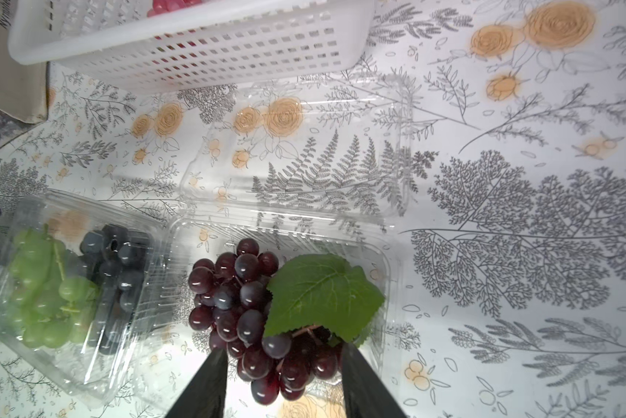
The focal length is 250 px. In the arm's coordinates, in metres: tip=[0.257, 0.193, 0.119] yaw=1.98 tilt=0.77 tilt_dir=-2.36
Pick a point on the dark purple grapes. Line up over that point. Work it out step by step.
Dark purple grapes: pixel (242, 300)
Going straight down, the gripper lands at: (318, 328)
Error right in the image ≈ -0.044 m
Error up in the image ≈ 0.017 m
Image right, in the arm's axes = (cos(yaw), sin(yaw)) = (cos(1.98), sin(1.98)) = (-0.398, 0.917)
Image up, in the arm's axes = (-sin(yaw), cos(yaw)) = (-0.917, -0.398)
Move = error right * image right + error up * image up = -0.044 * (-0.398, 0.917) + 0.017 * (-0.917, -0.398) = (0.002, -0.047) m
New position = tip + move = (0.257, 0.193) + (0.002, -0.047) = (0.259, 0.146) m
Distance to move = sqrt(0.002^2 + (-0.047)^2) = 0.047 m
Lined up before the move (within 0.02 m)? 0.047 >= 0.02, so no
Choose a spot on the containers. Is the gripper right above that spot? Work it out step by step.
Containers: pixel (306, 227)
Going straight down, the gripper lands at: (318, 328)
Error right in the image ≈ -0.015 m
Error up in the image ≈ 0.071 m
Image right, in the arm's axes = (cos(yaw), sin(yaw)) = (cos(1.98), sin(1.98)) = (-0.398, 0.917)
Image up, in the arm's axes = (-sin(yaw), cos(yaw)) = (-0.917, -0.398)
Move = error right * image right + error up * image up = -0.015 * (-0.398, 0.917) + 0.071 * (-0.917, -0.398) = (-0.059, -0.042) m
New position = tip + move = (0.257, 0.193) + (-0.059, -0.042) = (0.198, 0.151) m
Distance to move = sqrt((-0.059)^2 + (-0.042)^2) = 0.072 m
Lined up (within 0.02 m)? 0.072 >= 0.02, so no
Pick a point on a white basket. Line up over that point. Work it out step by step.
White basket: pixel (229, 45)
Going straight down, the gripper lands at: (318, 328)
Error right in the image ≈ -0.056 m
Error up in the image ≈ 0.194 m
Image right, in the arm's axes = (cos(yaw), sin(yaw)) = (cos(1.98), sin(1.98)) = (-0.398, 0.917)
Image up, in the arm's axes = (-sin(yaw), cos(yaw)) = (-0.917, -0.398)
Move = error right * image right + error up * image up = -0.056 * (-0.398, 0.917) + 0.194 * (-0.917, -0.398) = (-0.156, -0.129) m
New position = tip + move = (0.257, 0.193) + (-0.156, -0.129) = (0.101, 0.064) m
Distance to move = sqrt((-0.156)^2 + (-0.129)^2) = 0.202 m
Lined up before the move (within 0.02 m)? 0.202 >= 0.02, so no
